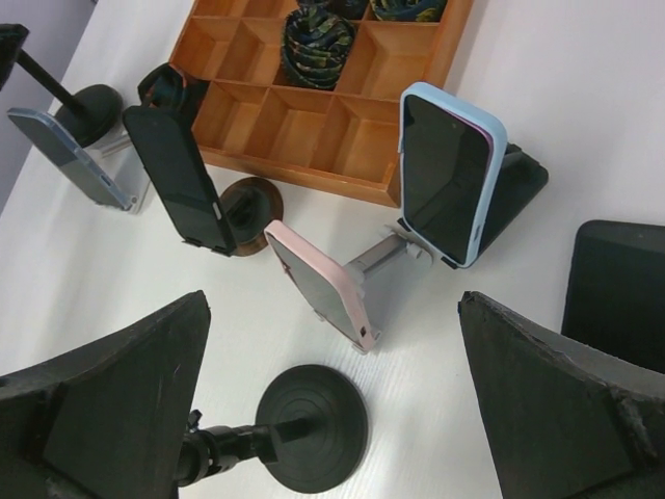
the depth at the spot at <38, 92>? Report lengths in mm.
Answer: 765 mm
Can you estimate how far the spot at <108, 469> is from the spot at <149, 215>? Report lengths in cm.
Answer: 53.6 cm
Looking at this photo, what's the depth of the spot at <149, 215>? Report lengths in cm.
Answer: 57.9 cm
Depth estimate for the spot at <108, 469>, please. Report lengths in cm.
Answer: 8.6 cm
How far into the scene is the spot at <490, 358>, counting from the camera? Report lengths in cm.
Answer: 12.1 cm
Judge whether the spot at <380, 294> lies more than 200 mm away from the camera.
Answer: yep
